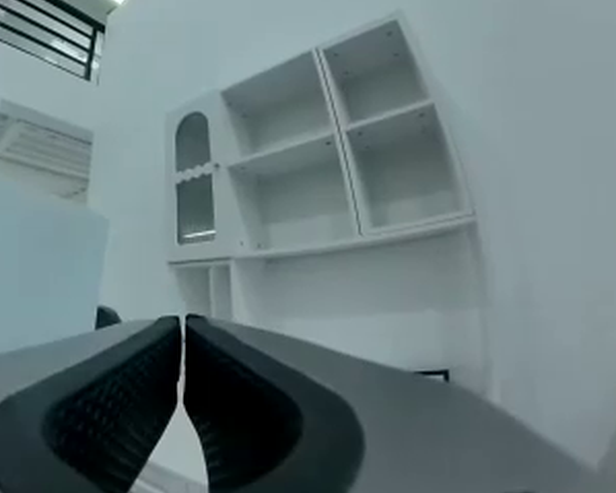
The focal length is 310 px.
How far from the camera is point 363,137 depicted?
0.98 metres

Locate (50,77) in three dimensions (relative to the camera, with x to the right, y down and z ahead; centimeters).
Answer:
(-174.2, -112.8, 142.6)

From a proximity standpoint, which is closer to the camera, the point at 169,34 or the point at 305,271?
the point at 305,271

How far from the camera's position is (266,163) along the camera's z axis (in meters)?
1.08

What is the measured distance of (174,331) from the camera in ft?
0.34

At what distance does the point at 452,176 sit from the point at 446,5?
69.7cm

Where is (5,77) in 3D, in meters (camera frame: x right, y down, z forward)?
(-1.874, -1.003, 1.131)

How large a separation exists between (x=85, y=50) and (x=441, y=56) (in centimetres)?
274.5

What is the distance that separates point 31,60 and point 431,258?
2552 mm

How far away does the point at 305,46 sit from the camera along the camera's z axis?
1231mm

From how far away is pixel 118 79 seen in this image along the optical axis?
178.3cm

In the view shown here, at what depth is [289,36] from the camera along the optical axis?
49.65 inches

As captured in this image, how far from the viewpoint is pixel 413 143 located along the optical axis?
107.9cm

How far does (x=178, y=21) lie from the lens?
158.3 cm

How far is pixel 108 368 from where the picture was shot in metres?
0.07

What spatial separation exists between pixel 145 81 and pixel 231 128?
1.12 metres

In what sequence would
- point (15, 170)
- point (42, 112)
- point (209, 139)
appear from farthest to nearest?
point (15, 170)
point (42, 112)
point (209, 139)

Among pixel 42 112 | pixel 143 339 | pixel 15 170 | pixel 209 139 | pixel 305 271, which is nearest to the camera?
pixel 143 339

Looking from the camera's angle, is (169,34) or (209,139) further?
(169,34)

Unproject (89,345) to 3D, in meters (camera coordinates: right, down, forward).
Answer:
(-0.060, 0.033, 0.079)

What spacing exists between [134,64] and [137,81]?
7.25 inches

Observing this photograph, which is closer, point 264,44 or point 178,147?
point 178,147

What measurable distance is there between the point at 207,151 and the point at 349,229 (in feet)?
1.92
